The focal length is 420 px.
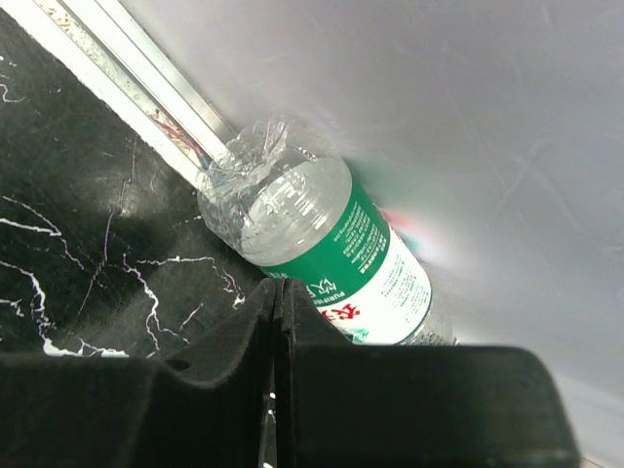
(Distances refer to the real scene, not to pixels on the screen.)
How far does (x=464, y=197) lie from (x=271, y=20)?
0.333 feet

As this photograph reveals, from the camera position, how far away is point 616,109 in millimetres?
106

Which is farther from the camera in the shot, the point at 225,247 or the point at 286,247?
the point at 225,247

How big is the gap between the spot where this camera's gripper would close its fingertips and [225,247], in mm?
70

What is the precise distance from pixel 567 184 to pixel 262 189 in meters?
0.108

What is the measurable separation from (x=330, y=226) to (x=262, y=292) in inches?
2.10

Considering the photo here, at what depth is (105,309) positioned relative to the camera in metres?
0.177

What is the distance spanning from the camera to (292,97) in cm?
17.4

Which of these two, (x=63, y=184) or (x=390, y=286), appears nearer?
(x=63, y=184)

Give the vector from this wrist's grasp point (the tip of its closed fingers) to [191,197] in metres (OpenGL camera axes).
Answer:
(-0.043, 0.036, -0.045)

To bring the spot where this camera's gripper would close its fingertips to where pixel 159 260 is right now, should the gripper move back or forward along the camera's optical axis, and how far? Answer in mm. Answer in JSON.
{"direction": "forward", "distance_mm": 40}

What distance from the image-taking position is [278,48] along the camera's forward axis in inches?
5.98

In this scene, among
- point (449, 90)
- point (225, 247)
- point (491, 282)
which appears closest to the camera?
point (449, 90)

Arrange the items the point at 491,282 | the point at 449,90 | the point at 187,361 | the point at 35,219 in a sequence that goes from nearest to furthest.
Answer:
the point at 187,361 → the point at 449,90 → the point at 35,219 → the point at 491,282

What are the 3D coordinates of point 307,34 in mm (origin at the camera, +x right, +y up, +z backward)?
(-2, 66, -140)

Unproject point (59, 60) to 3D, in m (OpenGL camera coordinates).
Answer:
(-0.093, 0.064, -0.153)

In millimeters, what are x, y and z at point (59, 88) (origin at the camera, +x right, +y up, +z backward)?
(-94, 54, -154)

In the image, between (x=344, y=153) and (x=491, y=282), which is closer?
(x=344, y=153)

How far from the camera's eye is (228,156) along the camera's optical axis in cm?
19.0

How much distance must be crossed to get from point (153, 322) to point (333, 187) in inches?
4.03

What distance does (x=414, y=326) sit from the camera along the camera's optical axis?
224mm

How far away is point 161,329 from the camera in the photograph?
0.636ft

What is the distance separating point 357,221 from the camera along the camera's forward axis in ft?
0.604

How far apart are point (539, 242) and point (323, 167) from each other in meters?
0.095

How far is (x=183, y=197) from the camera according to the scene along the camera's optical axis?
0.630 feet

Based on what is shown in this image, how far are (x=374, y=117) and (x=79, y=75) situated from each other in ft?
0.371

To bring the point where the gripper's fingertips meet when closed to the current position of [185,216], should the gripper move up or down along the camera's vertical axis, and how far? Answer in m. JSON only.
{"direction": "up", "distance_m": 0.027}
